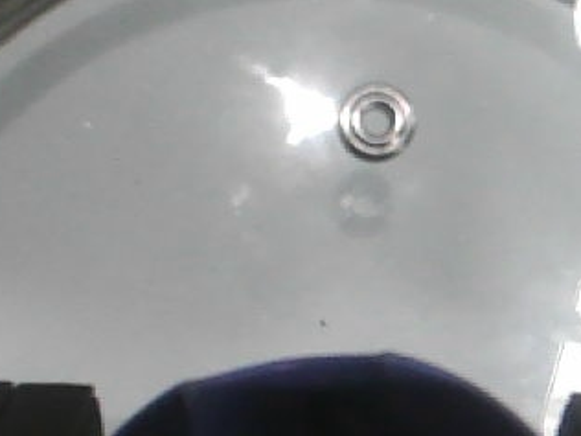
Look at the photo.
Is the surface at 401,297 at a shallower depth than the surface at 245,394? Yes or no?
no

Is the surface at 453,429 at a shallower depth than the surface at 416,263? Yes or no?
yes

The surface at 401,297 is how far from the surface at 245,394? A rough figure will do.
86mm

What's the depth to the surface at 387,317? A rough figure will do.
166mm

Checking: how far is the surface at 113,138 from my camera right now? A rough figure will do.
161mm

Camera-to-surface at 455,313 range? A rough figure will do.
166mm

